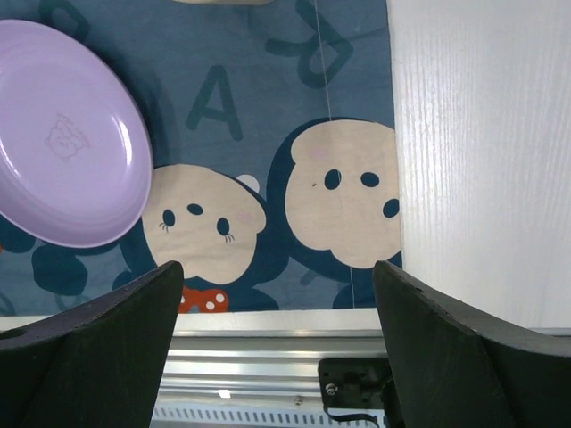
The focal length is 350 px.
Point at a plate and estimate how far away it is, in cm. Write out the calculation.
Position in the image: (76, 160)
Opposite edges: (76, 42), (76, 247)
Apparent span = 247 - 42 = 205 px
Actual span: about 19.0 cm
Distance from the camera = focal length * actual span / apparent span = 350 * 19.0 / 205 = 32.4 cm
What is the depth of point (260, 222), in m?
0.335
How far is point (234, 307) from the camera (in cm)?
38.2
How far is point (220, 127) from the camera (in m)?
0.302
